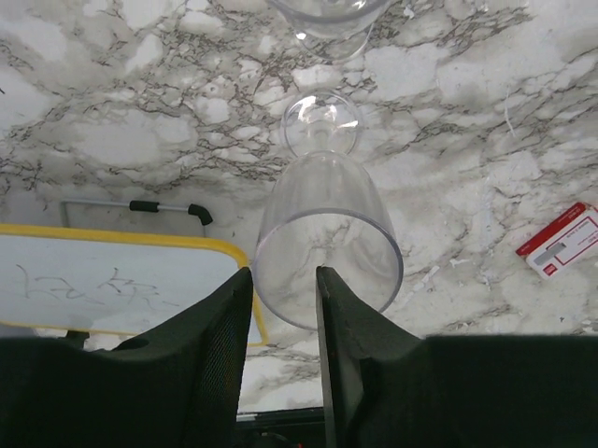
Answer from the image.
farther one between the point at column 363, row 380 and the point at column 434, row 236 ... point at column 434, row 236
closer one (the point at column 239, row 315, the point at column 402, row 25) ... point at column 239, row 315
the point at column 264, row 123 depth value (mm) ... 317
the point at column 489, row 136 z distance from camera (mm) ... 306
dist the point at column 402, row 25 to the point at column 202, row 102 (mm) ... 173
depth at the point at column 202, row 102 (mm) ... 314
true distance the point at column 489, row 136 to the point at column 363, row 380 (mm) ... 304
